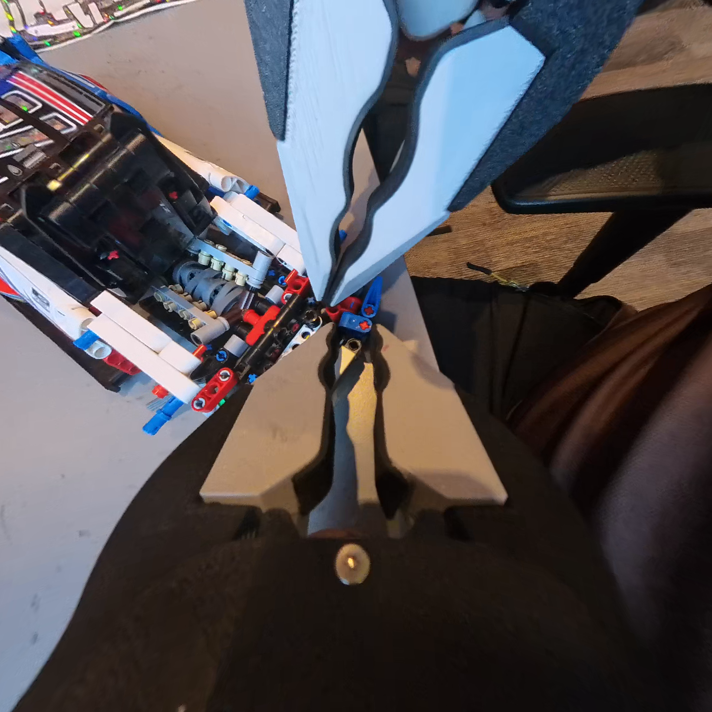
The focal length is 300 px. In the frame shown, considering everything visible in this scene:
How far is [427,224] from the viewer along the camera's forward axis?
0.10 m

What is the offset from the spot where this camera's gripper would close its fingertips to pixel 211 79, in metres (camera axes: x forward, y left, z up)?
(0.080, 0.112, 0.200)

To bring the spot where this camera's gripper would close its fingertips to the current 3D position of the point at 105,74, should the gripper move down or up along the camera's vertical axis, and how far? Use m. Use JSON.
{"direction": "up", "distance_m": 0.206}

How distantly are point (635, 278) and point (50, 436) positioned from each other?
132.6cm

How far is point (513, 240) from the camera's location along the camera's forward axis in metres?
0.99

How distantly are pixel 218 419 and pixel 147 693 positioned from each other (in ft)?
0.17

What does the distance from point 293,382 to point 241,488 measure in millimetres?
37

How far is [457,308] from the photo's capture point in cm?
28.0

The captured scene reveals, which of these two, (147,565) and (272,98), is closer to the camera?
(147,565)

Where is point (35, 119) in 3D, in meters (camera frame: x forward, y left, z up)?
(0.125, 0.134, 0.099)

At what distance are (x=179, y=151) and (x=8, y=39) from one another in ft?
0.48

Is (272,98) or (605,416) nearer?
(272,98)

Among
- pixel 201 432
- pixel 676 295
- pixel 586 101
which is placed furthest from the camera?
pixel 676 295

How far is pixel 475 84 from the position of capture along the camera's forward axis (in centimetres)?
7.8

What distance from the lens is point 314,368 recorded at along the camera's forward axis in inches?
4.02

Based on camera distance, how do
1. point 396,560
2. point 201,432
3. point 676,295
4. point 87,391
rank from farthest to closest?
point 676,295, point 87,391, point 201,432, point 396,560

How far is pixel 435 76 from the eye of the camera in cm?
7.8

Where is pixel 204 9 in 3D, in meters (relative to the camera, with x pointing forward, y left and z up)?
(0.256, 0.130, 0.298)

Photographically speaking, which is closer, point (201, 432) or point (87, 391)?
point (201, 432)

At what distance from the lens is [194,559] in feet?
0.18

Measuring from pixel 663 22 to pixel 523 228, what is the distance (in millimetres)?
1234

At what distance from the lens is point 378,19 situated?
0.07 m

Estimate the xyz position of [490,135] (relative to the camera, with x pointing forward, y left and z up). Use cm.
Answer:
(8.6, -3.9, 6.3)

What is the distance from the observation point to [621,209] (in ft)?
0.67

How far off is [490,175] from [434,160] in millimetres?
18

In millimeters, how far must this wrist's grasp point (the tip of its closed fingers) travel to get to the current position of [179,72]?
263

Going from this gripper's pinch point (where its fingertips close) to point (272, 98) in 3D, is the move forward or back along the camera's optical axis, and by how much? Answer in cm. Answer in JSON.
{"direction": "back", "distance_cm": 6.9}
